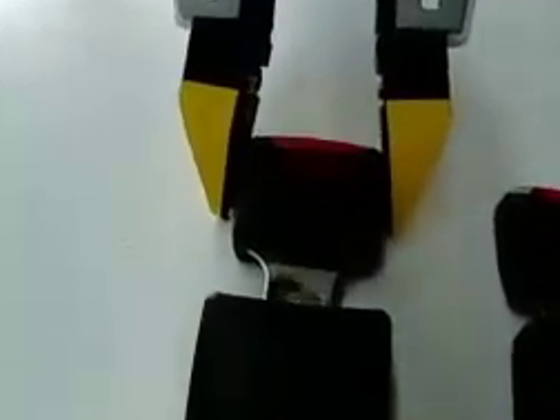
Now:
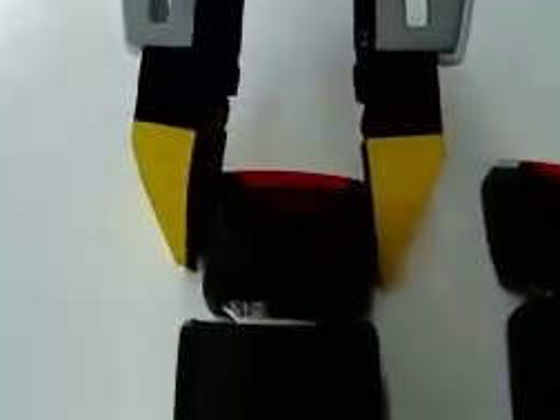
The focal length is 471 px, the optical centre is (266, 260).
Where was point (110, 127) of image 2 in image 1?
[141, 133]
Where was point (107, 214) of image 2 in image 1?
[134, 213]
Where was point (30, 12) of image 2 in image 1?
[69, 19]
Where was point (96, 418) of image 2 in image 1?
[107, 405]
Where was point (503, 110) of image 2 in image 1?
[519, 140]
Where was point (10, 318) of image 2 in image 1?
[30, 304]
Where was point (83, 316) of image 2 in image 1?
[103, 307]
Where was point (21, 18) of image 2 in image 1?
[60, 24]
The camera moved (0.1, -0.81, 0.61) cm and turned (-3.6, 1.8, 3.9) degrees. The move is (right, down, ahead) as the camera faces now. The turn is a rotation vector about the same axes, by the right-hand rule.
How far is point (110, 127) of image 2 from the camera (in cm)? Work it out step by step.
Match in image 1: (141, 133)
Lens distortion: too large to triangulate
Depth ≈ 18.5 cm
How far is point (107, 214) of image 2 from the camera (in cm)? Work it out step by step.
Match in image 1: (134, 213)
Lens distortion: too large to triangulate
Depth ≈ 16.5 cm
